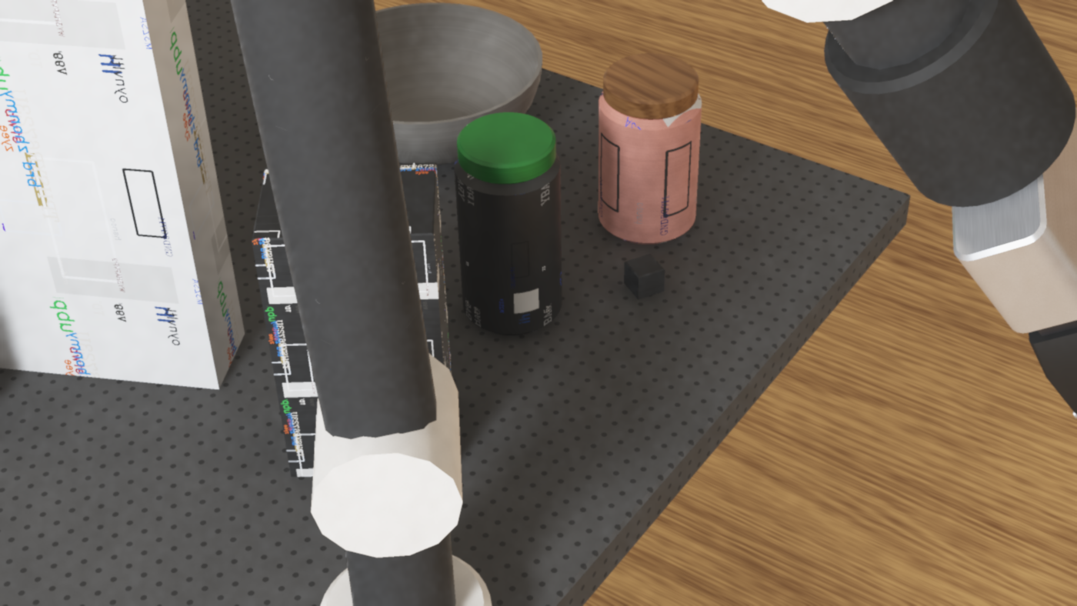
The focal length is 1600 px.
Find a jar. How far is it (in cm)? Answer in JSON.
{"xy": [509, 222], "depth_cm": 97.4}
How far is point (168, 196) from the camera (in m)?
0.910
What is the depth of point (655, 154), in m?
1.056
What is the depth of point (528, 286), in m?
1.008
